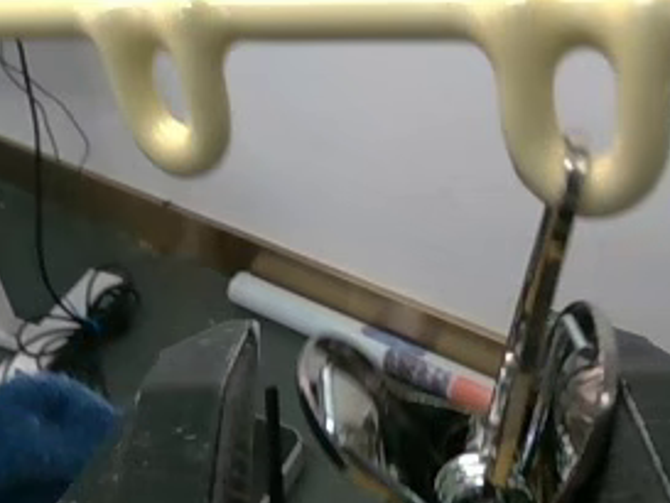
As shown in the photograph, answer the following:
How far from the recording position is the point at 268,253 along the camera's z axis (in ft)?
4.309

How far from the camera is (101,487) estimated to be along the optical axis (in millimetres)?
71

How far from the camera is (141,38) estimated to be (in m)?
0.094

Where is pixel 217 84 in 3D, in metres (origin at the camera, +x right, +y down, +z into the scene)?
(-0.012, -0.017, 0.095)

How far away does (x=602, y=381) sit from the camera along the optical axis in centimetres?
8.2

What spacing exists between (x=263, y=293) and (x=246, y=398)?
121.3 centimetres

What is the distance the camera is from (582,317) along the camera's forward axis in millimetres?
88

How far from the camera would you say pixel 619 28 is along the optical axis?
78 mm

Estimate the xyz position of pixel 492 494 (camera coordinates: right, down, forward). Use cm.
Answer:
(1.5, 2.3, 9.0)

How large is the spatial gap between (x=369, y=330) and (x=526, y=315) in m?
1.152

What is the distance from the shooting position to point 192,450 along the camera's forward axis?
0.074 m

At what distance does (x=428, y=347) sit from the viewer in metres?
1.222

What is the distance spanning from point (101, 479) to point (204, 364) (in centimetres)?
1.6

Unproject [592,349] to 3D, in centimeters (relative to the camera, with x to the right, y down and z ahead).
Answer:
(2.3, 0.9, 8.5)

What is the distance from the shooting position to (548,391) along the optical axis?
0.284 feet
